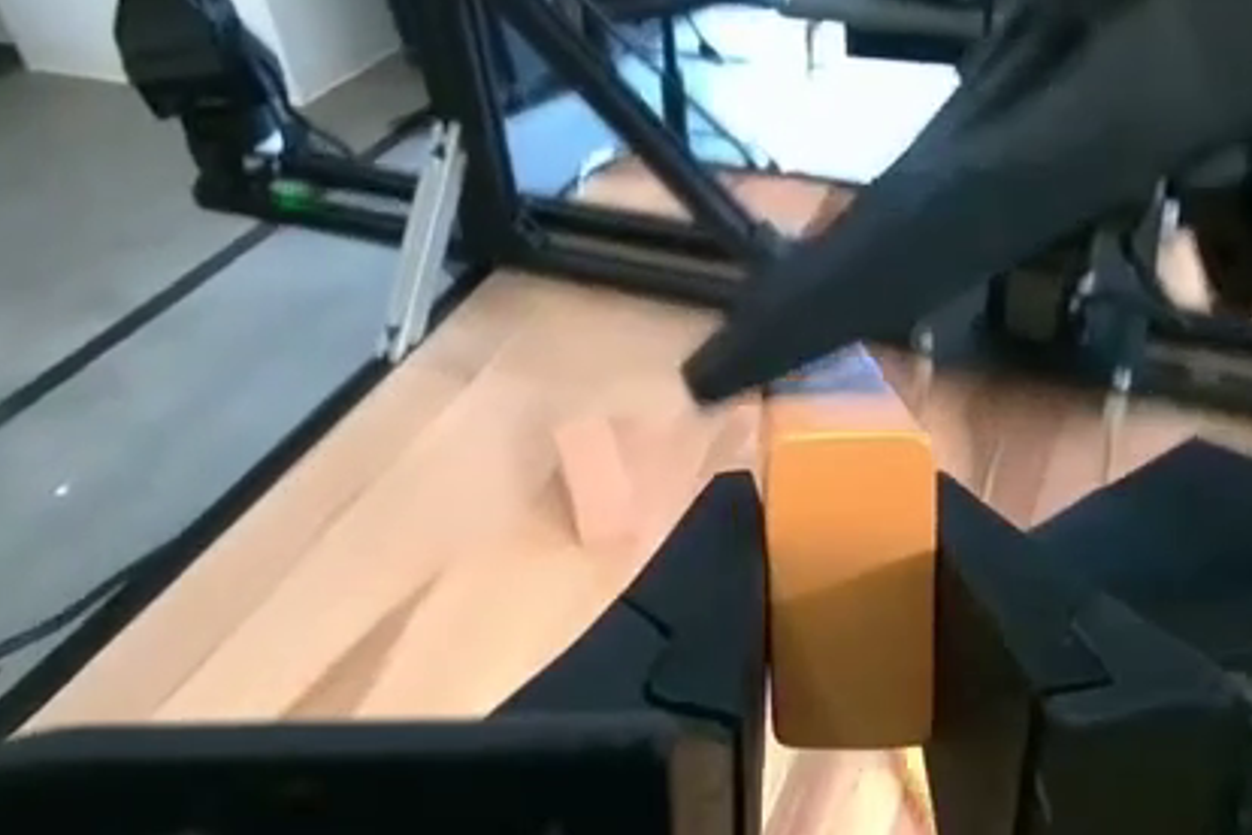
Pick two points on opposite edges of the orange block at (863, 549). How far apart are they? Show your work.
Actual size ≈ 1.4 cm
Edges: (769, 549), (932, 549)
Size in the image = 932 − 769 = 163 px
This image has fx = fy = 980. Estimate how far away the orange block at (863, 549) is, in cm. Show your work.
Depth = focal length × actual size ÷ size in the image = 980 × 1.4 ÷ 163 = 8.4 cm
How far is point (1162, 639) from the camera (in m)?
0.068
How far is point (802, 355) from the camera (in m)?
0.122
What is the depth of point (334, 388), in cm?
59.8
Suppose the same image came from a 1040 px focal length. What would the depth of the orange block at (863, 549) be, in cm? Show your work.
Depth = focal length × actual size ÷ size in the image = 1040 × 1.4 ÷ 163 = 8.9 cm
